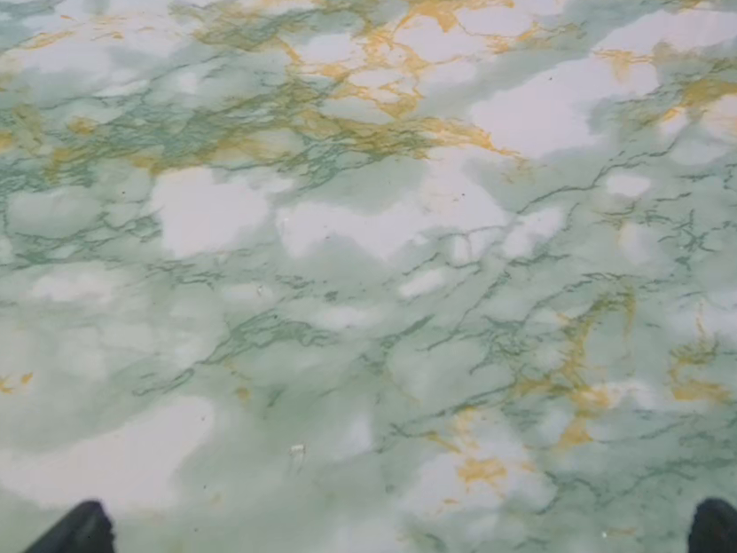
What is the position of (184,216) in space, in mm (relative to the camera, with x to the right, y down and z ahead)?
(-69, -23, 228)

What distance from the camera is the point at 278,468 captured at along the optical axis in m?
0.18

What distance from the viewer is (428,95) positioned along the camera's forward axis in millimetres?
262

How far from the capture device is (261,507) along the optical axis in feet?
0.57

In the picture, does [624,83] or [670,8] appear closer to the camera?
[624,83]

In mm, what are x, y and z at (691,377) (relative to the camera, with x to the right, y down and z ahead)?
(102, 28, 189)

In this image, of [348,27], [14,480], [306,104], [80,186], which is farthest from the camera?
[348,27]

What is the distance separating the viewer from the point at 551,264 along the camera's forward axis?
8.35 inches

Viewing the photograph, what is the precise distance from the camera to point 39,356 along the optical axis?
19.9cm

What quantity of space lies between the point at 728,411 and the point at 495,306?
74 millimetres

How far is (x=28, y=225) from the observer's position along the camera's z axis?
0.743 ft

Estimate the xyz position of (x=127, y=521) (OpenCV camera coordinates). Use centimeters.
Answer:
(-6.5, 6.0, 17.3)

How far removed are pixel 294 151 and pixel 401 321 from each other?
8.7 centimetres

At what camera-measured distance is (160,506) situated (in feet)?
0.57

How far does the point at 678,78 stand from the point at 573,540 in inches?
7.93

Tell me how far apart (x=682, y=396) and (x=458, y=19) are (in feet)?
0.65

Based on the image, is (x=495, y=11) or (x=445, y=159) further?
(x=495, y=11)

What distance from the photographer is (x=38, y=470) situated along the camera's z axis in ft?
0.59

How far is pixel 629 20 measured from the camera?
0.947ft

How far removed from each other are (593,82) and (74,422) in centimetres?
24.2

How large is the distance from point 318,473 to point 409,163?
0.384ft

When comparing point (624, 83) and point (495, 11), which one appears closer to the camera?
point (624, 83)

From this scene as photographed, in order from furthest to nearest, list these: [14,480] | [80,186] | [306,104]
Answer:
[306,104] → [80,186] → [14,480]
